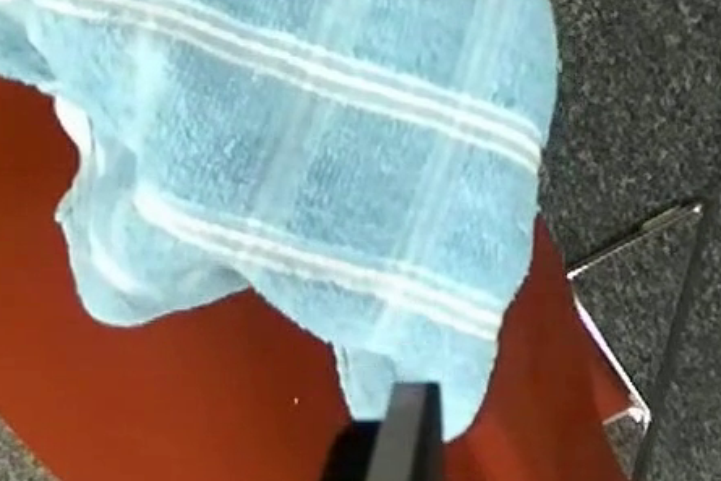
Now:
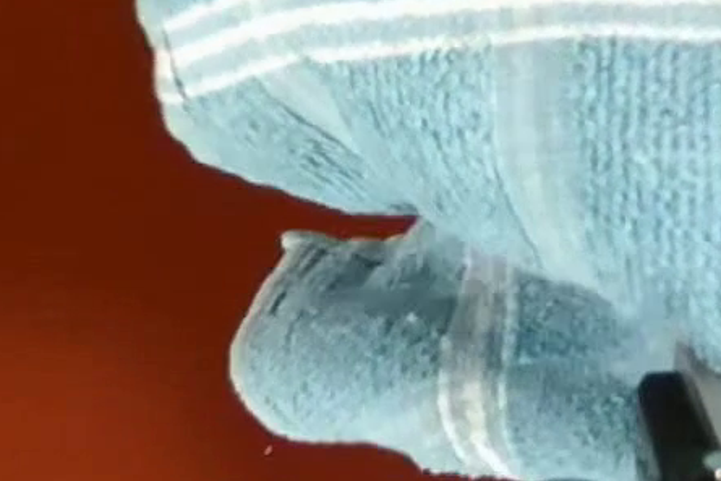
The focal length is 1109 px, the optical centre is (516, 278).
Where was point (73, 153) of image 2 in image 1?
hidden
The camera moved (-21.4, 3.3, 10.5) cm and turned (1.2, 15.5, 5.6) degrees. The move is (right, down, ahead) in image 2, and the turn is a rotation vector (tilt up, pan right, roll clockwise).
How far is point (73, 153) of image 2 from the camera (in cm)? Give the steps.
Same point in image 1: hidden, so can't triangulate
Estimated depth ≈ 53.4 cm
